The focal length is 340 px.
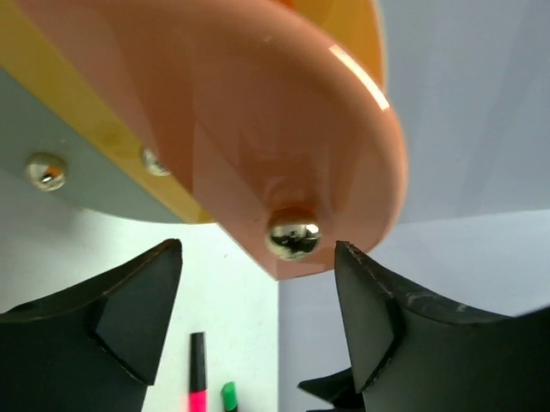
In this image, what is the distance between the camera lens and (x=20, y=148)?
0.626 feet

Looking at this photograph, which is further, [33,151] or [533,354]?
[33,151]

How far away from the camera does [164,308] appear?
12.8 cm

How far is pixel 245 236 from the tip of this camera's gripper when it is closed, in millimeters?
18

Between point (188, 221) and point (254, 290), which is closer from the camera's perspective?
point (188, 221)

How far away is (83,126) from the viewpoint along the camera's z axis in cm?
17.2

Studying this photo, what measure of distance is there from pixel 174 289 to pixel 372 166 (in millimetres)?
93

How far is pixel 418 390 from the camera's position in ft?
0.23

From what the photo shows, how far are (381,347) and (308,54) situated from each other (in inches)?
3.05

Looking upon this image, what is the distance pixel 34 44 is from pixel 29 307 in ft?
0.36

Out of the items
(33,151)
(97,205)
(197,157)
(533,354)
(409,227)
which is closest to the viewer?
(533,354)

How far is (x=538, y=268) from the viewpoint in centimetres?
84.8

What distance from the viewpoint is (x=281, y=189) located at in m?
0.13

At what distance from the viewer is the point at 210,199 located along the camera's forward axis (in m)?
0.14

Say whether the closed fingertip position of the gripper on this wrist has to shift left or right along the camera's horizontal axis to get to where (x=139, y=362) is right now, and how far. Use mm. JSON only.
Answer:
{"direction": "left", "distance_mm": 35}

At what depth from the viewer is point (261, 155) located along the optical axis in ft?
0.38

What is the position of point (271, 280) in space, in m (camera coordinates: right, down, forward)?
(0.007, 0.187, 0.888)

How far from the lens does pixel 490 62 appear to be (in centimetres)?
53.9

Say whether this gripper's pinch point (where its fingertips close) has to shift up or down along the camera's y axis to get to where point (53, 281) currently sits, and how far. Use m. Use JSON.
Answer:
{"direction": "down", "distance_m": 0.040}

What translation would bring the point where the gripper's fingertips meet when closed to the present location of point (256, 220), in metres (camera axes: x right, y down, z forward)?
(0.000, -0.012, 0.002)

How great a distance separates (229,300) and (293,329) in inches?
16.17

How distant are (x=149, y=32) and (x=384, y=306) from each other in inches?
3.56

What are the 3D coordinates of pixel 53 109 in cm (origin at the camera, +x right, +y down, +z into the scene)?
(-10.4, -4.8, 16.2)

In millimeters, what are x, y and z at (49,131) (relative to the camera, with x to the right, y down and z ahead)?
(-116, -41, 176)

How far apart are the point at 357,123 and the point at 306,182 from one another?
33mm

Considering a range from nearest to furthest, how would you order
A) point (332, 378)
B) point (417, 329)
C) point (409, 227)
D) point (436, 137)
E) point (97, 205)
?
1. point (417, 329)
2. point (97, 205)
3. point (332, 378)
4. point (436, 137)
5. point (409, 227)

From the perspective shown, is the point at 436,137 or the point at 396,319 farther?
the point at 436,137
